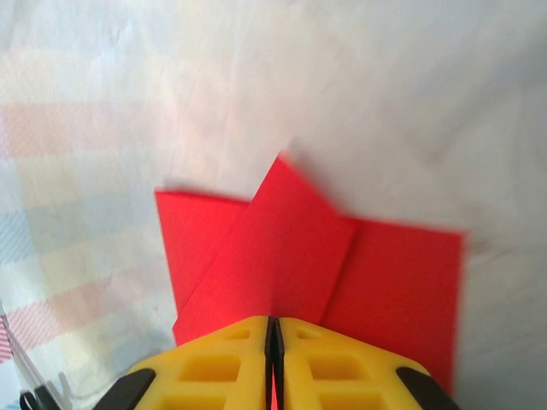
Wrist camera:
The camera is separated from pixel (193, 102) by 9.7 cm.
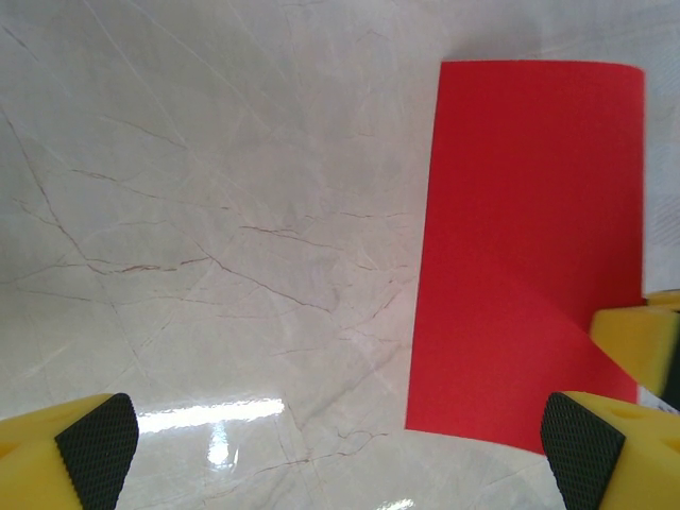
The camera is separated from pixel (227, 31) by 13.4 cm.
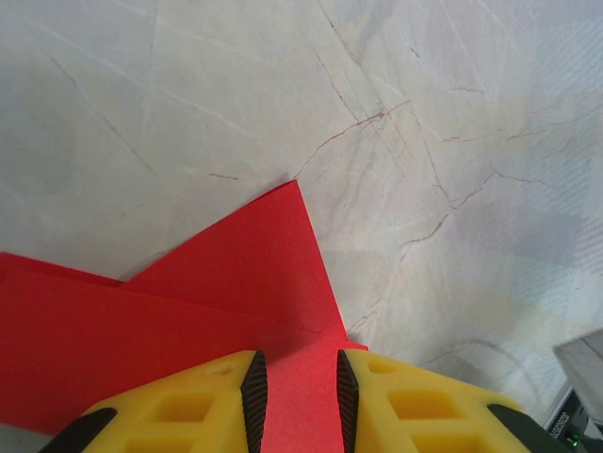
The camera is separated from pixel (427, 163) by 12.6 cm.
